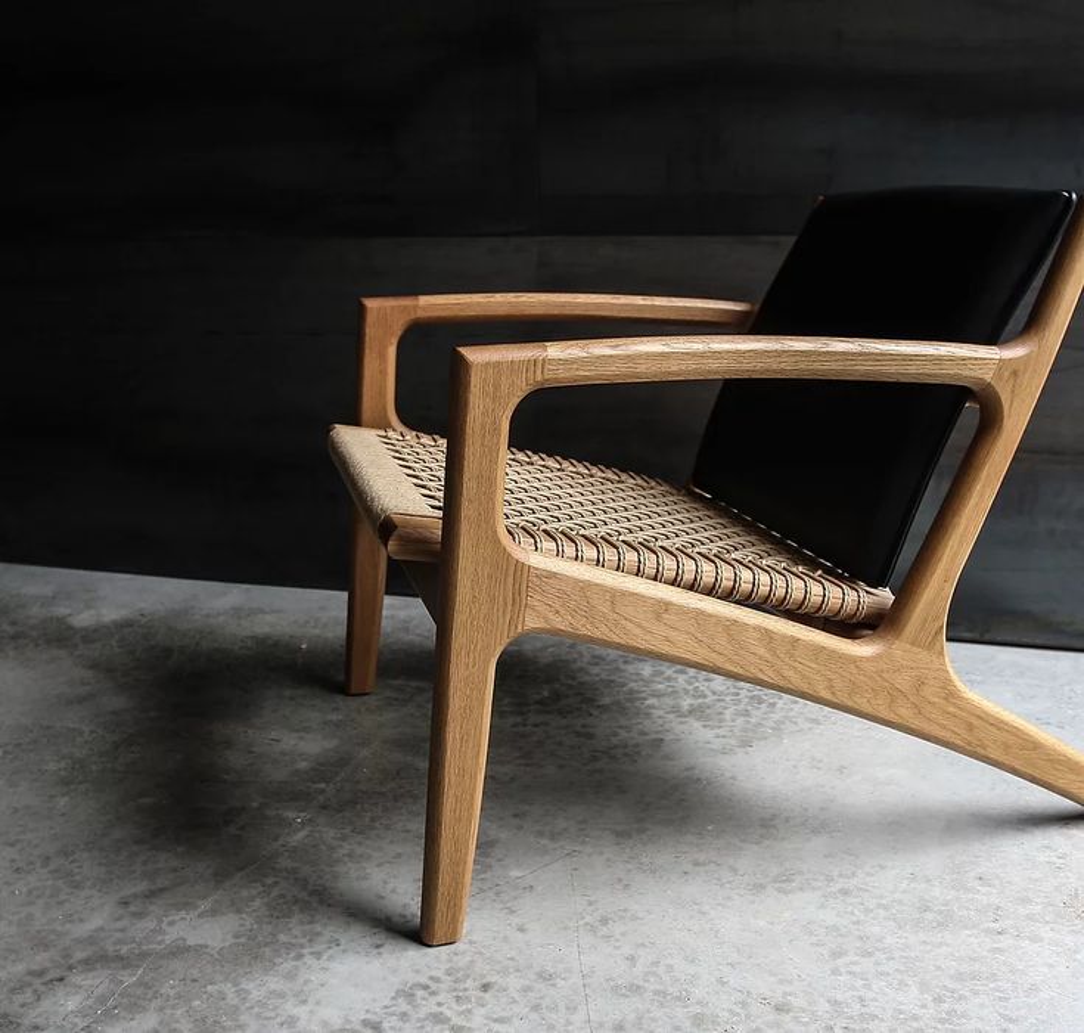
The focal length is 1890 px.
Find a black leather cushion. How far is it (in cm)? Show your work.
Position in the image: (862, 427)
Edges: (773, 527), (977, 188)
Apparent size = sqrt((977 - 773)^2 + (527 - 188)^2) = 396 px
Physical size: about 43.4 cm
Depth = focal length * physical size / apparent size = 1890 * 43.4 / 396 = 207.1 cm
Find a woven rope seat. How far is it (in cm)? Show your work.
Position in the image: (605, 524)
Edges: (335, 453), (888, 599)
Apparent size = sqrt((888 - 335)^2 + (599 - 453)^2) = 572 px
Physical size: about 59.8 cm
Depth = focal length * physical size / apparent size = 1890 * 59.8 / 572 = 197.6 cm
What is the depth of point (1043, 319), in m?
1.903
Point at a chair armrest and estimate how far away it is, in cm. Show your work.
Position in the image: (648, 362)
Edges: (449, 437), (997, 349)
Apparent size = sqrt((997 - 449)^2 + (437 - 349)^2) = 555 px
Physical size: about 51.8 cm
Depth = focal length * physical size / apparent size = 1890 * 51.8 / 555 = 176.4 cm
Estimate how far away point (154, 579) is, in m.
3.037
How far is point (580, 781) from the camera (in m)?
2.200
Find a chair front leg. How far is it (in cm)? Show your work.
Position in the image: (456, 771)
Edges: (438, 945), (468, 611)
Apparent size = sqrt((468 - 438)^2 + (945 - 611)^2) = 335 px
Physical size: about 32.1 cm
Depth = focal length * physical size / apparent size = 1890 * 32.1 / 335 = 181.1 cm
